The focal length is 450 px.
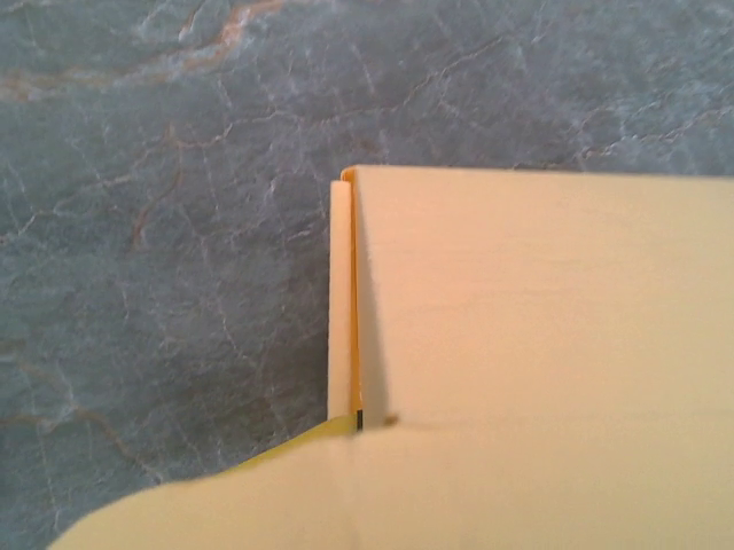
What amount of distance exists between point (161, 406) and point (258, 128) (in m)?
0.10

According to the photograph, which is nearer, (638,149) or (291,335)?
(291,335)

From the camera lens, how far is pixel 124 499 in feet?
0.42

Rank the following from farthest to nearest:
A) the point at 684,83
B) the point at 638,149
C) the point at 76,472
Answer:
the point at 684,83 > the point at 638,149 > the point at 76,472

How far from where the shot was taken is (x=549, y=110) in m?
0.20

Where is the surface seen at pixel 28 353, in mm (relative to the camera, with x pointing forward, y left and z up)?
(127, 95, -22)

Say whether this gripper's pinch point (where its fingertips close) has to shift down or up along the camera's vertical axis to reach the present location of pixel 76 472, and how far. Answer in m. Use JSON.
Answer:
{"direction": "down", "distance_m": 0.020}

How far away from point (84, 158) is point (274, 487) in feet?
0.41

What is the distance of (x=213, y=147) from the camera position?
0.15m

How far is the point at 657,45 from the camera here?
23.7 cm

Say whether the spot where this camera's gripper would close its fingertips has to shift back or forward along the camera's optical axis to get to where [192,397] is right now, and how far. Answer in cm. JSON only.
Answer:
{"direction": "forward", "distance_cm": 4.4}

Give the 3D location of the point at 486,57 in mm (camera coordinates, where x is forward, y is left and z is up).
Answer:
(201, -56, 98)

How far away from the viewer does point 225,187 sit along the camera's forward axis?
0.505ft

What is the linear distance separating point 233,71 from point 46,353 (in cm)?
11.2

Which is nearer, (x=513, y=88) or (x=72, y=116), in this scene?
(x=72, y=116)

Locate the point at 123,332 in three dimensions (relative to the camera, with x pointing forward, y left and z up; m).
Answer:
(0.136, 0.072, -0.017)

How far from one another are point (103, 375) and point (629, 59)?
0.27 meters

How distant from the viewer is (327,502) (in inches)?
2.48

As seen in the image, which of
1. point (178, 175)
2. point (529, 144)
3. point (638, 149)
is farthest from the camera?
point (638, 149)

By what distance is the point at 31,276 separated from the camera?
131 mm

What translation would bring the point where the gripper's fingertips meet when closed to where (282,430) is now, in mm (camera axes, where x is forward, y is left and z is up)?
(50, 26, -15)

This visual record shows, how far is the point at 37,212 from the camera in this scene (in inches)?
5.33

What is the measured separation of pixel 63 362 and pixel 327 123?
118 mm

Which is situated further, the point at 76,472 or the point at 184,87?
the point at 184,87

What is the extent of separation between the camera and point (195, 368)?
0.14 metres

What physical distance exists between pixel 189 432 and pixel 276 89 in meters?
0.12

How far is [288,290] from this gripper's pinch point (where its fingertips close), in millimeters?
72
